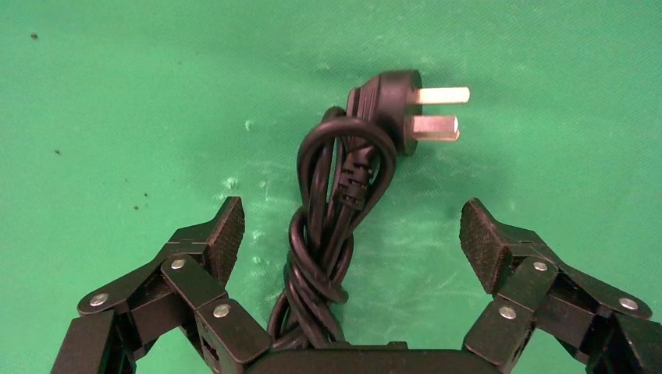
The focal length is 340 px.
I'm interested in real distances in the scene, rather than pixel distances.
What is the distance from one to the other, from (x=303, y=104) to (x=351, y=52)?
0.105 feet

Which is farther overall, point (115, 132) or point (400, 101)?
point (115, 132)

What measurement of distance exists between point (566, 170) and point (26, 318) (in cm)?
29.7

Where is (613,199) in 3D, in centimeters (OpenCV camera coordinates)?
(13.9, 0.4, 16.6)

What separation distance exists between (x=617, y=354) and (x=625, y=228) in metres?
0.115

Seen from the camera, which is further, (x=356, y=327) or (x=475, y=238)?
(x=356, y=327)

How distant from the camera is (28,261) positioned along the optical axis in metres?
0.181

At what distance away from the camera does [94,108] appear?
16.2cm

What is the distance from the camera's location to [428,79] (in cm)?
15.6

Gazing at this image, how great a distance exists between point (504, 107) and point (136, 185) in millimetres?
183

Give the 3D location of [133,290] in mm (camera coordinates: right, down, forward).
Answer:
(-57, 28, 96)

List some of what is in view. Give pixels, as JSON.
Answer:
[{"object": "power cord", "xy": [343, 195]}]

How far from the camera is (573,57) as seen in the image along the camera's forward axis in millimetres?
152

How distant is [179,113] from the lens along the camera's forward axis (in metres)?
0.161

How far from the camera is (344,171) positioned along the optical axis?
135 millimetres

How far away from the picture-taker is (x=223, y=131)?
6.41 inches

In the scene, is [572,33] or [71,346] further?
[572,33]

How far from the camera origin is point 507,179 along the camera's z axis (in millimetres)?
165
